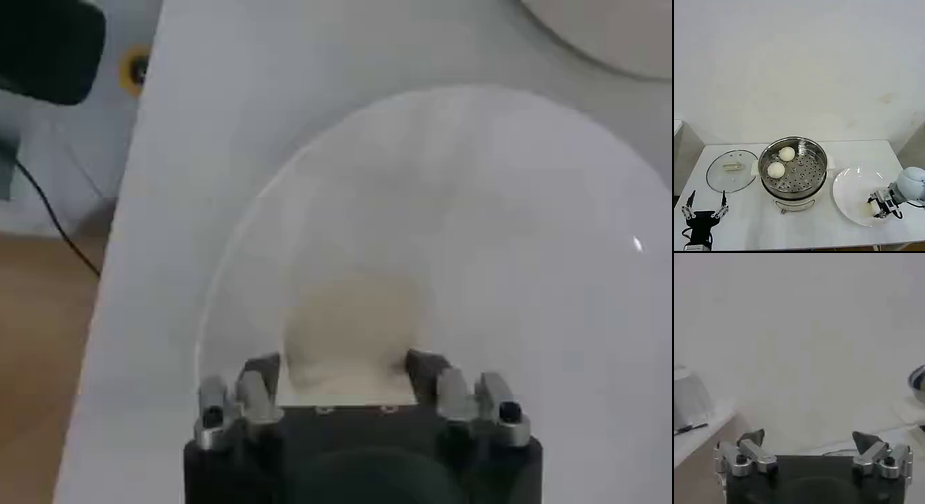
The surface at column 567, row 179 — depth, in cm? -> about 26.4 cm
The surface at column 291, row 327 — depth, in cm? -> about 23.3 cm
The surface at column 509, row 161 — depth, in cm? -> about 25.7 cm
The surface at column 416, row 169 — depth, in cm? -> about 24.7 cm
